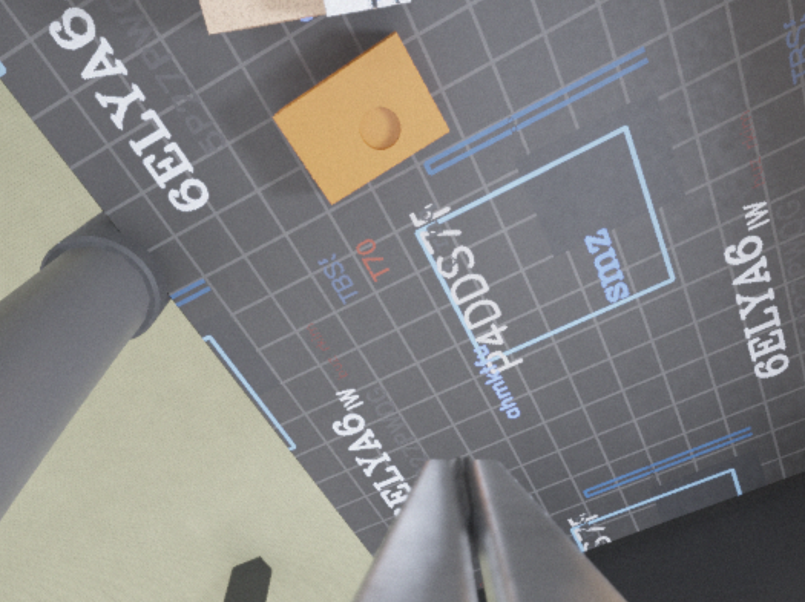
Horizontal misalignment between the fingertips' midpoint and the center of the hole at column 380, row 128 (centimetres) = 1.9
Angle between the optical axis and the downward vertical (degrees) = 25
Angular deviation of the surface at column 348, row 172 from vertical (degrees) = 90
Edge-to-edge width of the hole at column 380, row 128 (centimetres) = 2.7
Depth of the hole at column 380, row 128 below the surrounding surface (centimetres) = 0.7
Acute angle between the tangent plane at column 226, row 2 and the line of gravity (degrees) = 90
